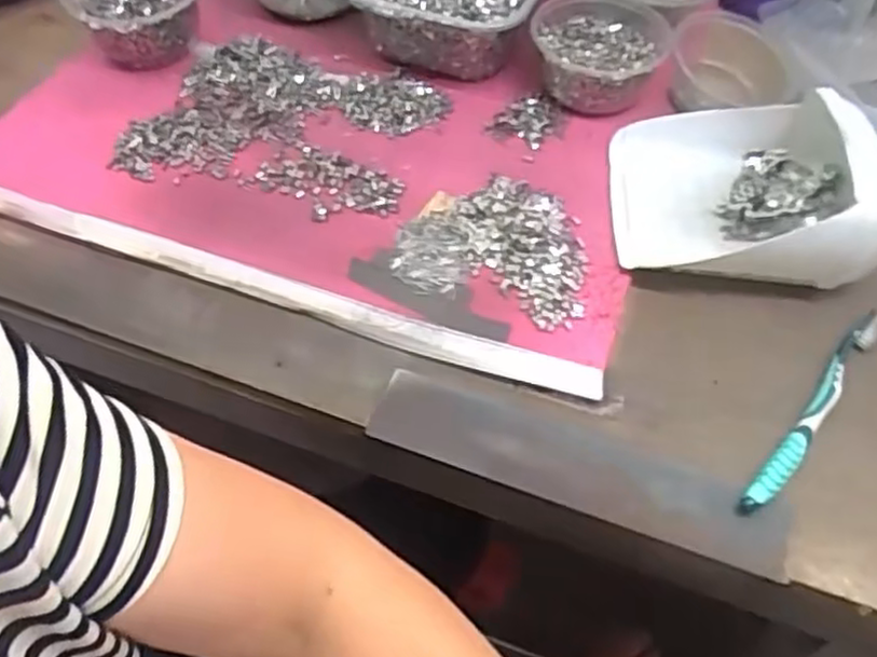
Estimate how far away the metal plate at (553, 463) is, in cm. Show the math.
Edge pixels: (381, 396), (786, 542)
True size: about 25.4 cm
Size in the image = sqrt((786 - 381)^2 + (542 - 396)^2) = 431 px
Focal length: about 770 px
Depth = focal length * true size / size in the image = 770 * 25.4 / 431 = 45.4 cm
